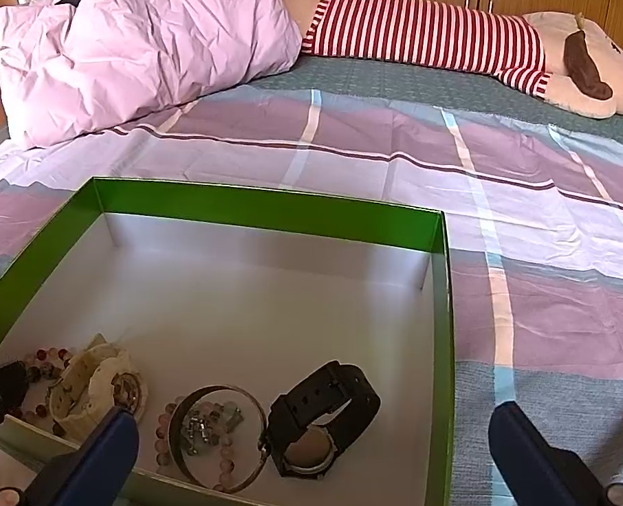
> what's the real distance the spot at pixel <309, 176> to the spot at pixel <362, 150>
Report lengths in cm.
Around 9.3 centimeters, point to point.
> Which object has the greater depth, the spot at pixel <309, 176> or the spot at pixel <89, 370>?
The farther one is the spot at pixel <309, 176>.
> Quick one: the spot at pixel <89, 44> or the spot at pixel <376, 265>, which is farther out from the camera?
The spot at pixel <89, 44> sits farther back.
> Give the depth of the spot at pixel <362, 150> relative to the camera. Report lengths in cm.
I'd say 50.4 centimeters.
